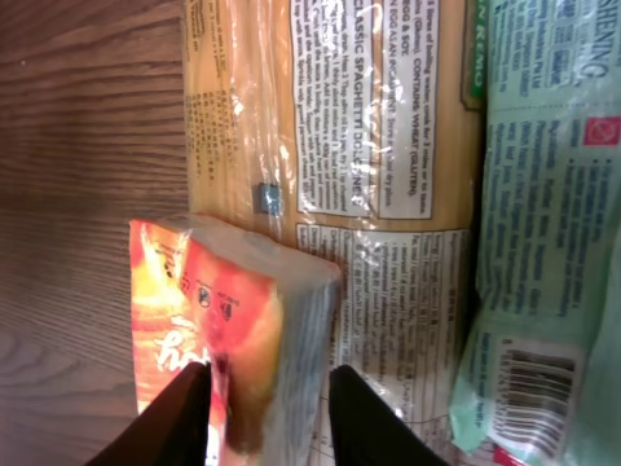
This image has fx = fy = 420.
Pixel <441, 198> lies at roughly 10 cm from the camera.
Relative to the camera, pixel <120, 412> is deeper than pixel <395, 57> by 12 cm.
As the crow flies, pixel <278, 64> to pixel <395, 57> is 3 cm.
